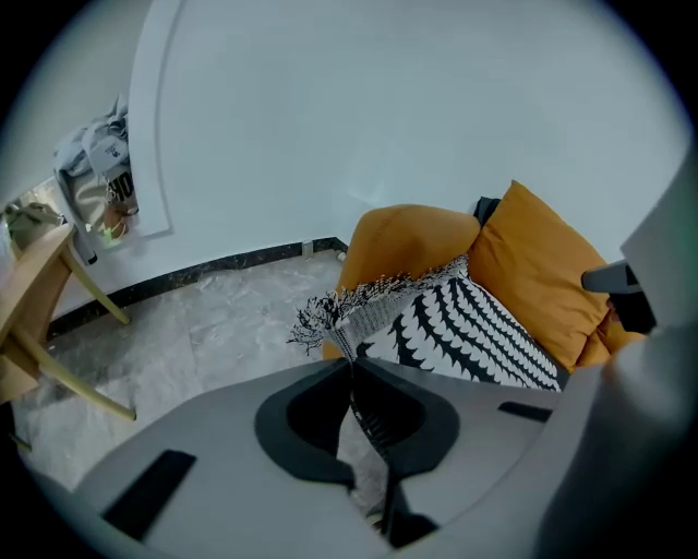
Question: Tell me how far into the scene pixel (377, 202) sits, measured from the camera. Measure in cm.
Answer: Around 85.7 cm.

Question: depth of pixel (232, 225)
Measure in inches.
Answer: Roughly 24.1 in from the viewpoint.

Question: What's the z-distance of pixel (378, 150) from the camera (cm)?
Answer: That's 74.8 cm.

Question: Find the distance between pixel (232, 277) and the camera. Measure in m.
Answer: Looks like 0.703 m.

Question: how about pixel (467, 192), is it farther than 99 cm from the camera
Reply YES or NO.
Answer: NO

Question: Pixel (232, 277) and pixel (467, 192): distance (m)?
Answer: It comes to 1.119 m.

